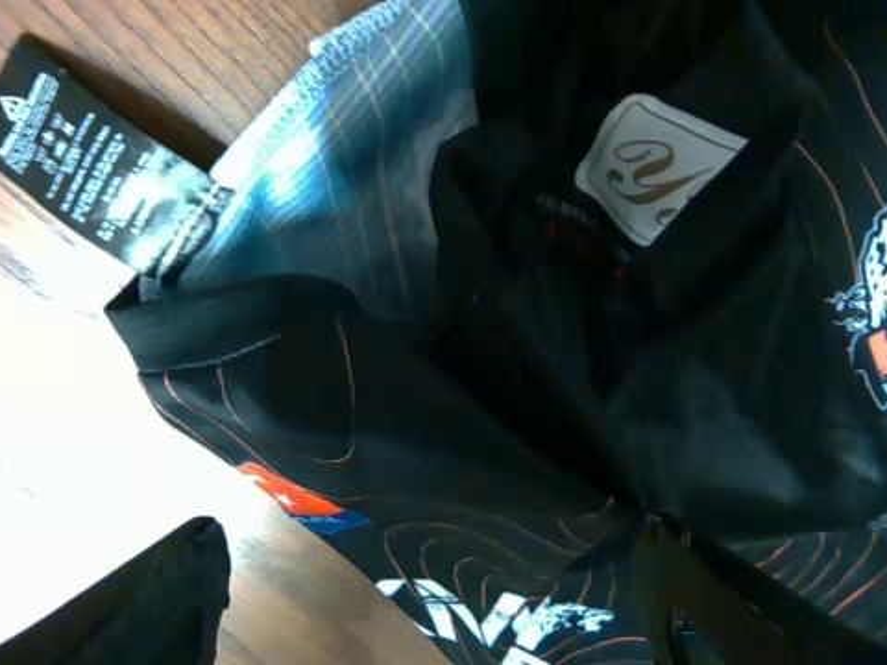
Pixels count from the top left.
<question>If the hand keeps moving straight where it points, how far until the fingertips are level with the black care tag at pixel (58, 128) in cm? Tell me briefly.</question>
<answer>Roughly 7.4 centimeters.</answer>
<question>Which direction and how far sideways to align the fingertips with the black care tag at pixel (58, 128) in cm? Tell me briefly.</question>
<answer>Around 8.6 centimeters left.</answer>
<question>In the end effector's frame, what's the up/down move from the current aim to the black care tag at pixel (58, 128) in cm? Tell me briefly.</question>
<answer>Go 5.4 centimeters up.</answer>
